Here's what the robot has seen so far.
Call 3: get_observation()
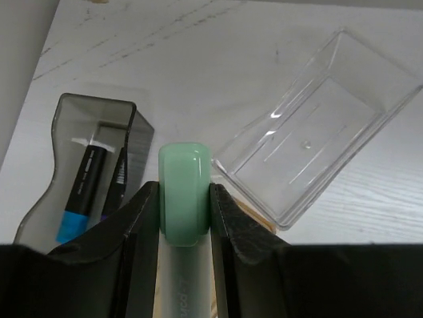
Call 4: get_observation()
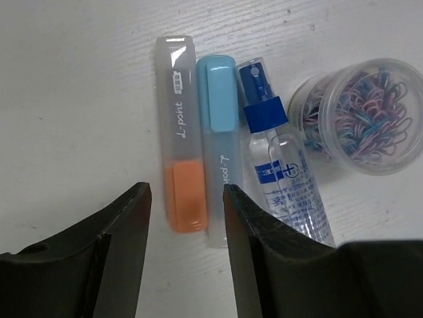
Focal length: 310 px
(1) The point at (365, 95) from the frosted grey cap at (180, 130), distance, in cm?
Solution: approx 10.0 centimetres
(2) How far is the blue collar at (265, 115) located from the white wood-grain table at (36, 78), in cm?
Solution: They're about 13.6 centimetres apart.
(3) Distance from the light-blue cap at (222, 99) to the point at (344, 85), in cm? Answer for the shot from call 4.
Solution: Looks like 6.4 centimetres.
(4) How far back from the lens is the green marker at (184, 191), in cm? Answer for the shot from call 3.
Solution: I'd estimate 13.5 centimetres.
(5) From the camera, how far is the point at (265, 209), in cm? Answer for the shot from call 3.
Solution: I'd estimate 29.9 centimetres.
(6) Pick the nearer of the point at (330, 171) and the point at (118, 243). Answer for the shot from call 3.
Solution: That's the point at (118, 243).
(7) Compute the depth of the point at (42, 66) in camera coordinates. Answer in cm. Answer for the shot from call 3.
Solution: Roughly 38.2 centimetres.
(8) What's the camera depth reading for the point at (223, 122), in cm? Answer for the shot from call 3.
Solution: Roughly 32.6 centimetres.
